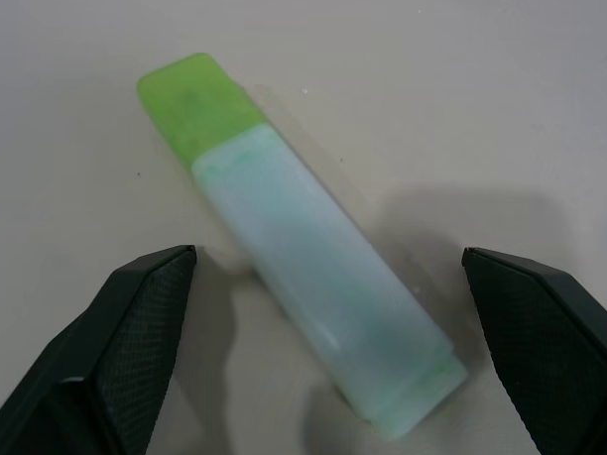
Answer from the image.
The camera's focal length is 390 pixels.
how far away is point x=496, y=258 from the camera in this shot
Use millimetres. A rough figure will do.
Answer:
85 mm
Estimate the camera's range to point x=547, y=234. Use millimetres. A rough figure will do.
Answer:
106 mm
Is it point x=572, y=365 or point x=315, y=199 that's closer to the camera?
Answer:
Point x=572, y=365
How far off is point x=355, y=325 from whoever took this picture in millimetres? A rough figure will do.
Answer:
82 mm
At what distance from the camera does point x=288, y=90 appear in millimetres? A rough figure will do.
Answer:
118 mm
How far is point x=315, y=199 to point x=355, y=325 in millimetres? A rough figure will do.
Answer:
30 mm
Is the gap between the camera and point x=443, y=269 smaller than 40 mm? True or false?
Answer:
False
